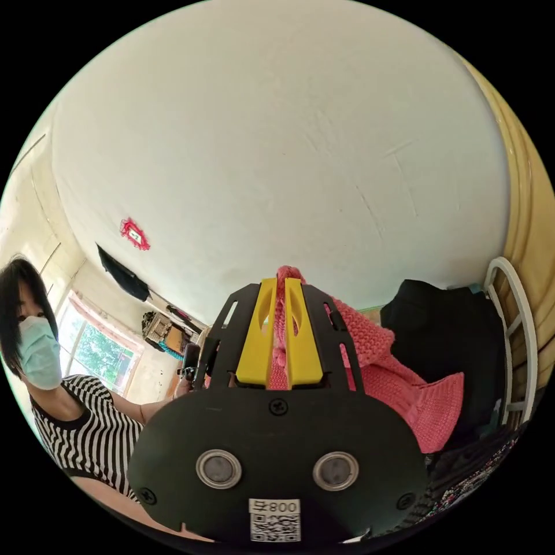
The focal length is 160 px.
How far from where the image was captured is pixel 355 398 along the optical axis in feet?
0.152

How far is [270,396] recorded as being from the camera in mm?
48

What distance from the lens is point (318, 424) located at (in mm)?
40

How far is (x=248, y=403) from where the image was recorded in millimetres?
46

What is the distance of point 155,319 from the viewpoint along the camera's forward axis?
236.6 cm

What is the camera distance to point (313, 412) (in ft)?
0.143

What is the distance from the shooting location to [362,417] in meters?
0.040

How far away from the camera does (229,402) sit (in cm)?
4.5
